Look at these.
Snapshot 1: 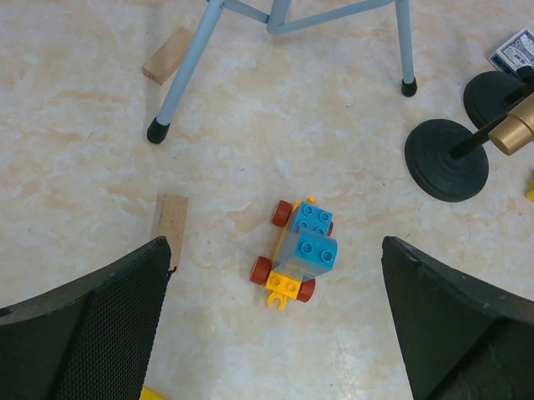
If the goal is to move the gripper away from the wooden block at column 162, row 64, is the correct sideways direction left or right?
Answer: right
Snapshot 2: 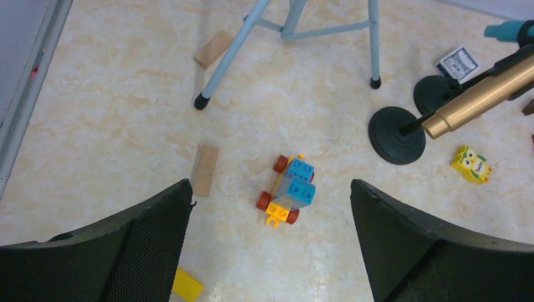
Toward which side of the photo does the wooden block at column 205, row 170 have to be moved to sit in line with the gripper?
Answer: right
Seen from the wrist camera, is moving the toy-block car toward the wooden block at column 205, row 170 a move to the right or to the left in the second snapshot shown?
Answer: left
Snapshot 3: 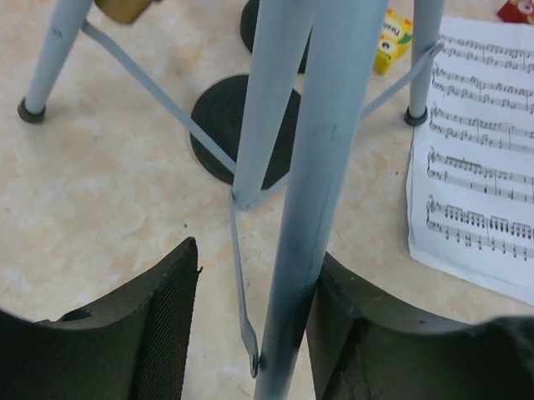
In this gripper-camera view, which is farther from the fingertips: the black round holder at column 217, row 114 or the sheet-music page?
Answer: the sheet-music page
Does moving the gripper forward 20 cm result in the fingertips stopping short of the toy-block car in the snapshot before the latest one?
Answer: nope
